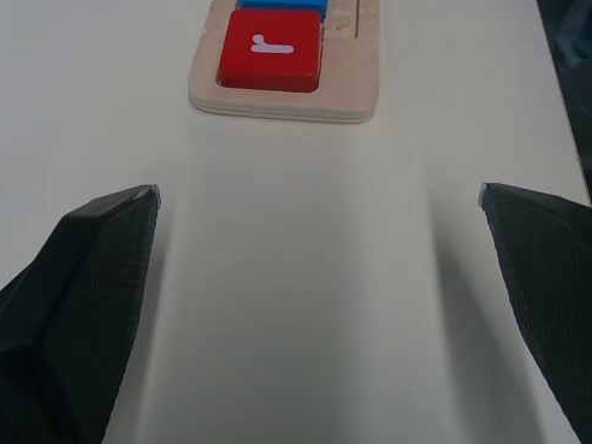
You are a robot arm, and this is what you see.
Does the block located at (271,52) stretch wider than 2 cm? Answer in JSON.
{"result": true}

